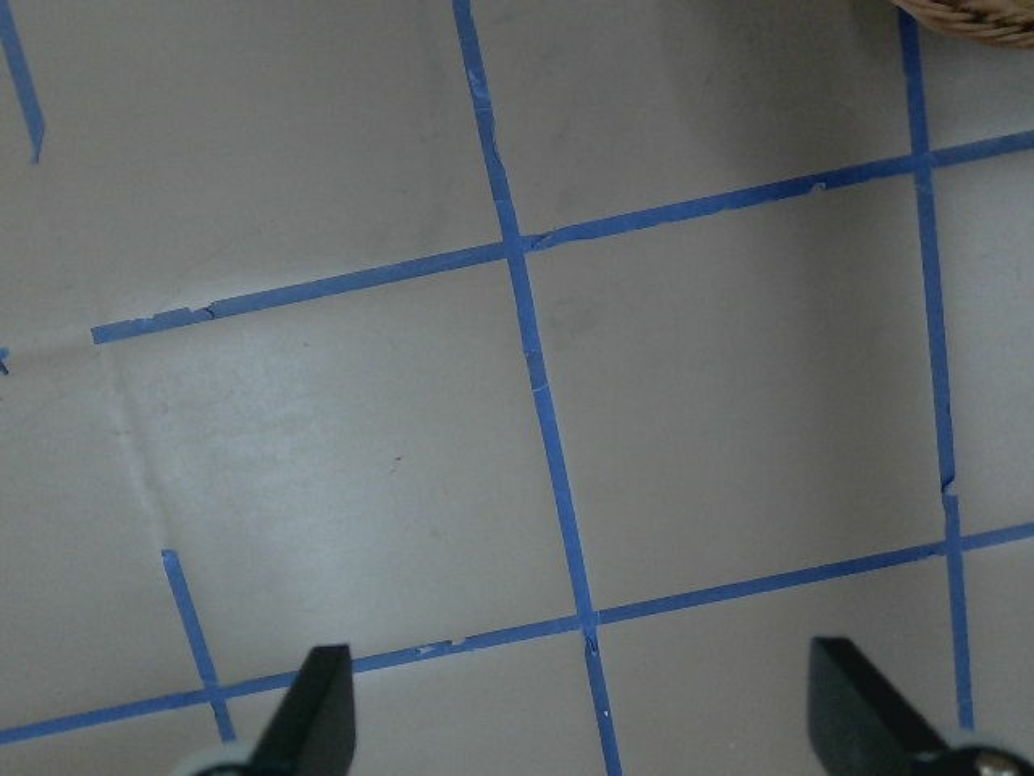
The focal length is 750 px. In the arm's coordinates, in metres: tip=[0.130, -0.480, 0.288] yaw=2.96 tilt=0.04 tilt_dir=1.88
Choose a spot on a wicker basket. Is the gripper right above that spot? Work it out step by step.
Wicker basket: at (989, 28)
Spot straight below the gripper: (532, 414)
Gap right in the picture: about 0.207 m
Gap up in the picture: about 0.190 m
Picture right, in the arm's axes = (cos(yaw), sin(yaw)) = (cos(2.96), sin(2.96)) = (-0.984, 0.181)
Picture up, in the arm's axes = (-sin(yaw), cos(yaw)) = (-0.181, -0.984)
Move = gap right * picture right + gap up * picture up = 0.207 * (-0.984, 0.181) + 0.190 * (-0.181, -0.984) = (-0.238, -0.149) m
Goal = tip + move = (0.130, -0.480) + (-0.238, -0.149) = (-0.108, -0.629) m
Length of the move = sqrt((-0.238)^2 + (-0.149)^2) = 0.281 m
Lined up (within 0.02 m)? 0.281 >= 0.02, so no
